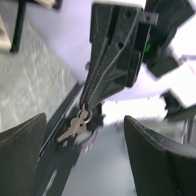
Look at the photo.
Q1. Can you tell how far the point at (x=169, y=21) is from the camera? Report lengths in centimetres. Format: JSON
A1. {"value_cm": 24.5}

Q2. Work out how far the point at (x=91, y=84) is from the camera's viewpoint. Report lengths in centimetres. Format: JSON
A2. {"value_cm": 17.3}

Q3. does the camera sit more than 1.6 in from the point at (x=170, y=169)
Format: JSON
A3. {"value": true}

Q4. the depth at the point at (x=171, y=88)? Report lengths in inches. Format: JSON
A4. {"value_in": 15.7}

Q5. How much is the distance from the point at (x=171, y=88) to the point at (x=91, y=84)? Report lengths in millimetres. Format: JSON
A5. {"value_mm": 292}

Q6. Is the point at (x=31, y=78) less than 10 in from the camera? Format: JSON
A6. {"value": false}

